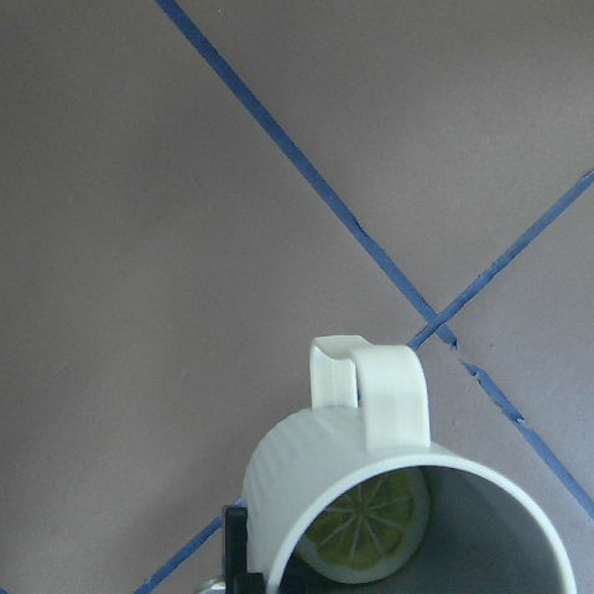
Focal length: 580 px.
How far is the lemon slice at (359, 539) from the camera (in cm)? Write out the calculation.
Real size ≈ 5.0 cm
Endpoints: (317, 572), (427, 489)
Size in the image = √((427 − 317)² + (572 − 489)²) = 138 px
Depth = focal length × real size / size in the image = 580 × 5.0 / 138 = 21.0 cm
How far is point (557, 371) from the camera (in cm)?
48.4
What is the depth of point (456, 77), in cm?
41.7
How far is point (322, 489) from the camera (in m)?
0.151
